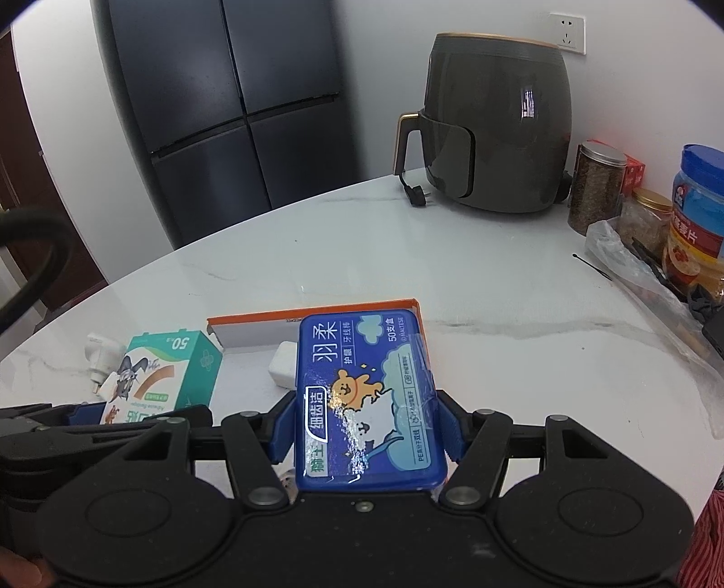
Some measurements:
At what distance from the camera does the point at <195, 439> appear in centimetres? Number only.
8.4
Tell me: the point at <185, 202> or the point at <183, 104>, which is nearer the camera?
point at <183, 104>
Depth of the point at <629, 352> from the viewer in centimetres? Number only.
30.4
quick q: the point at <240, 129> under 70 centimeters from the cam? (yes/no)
no
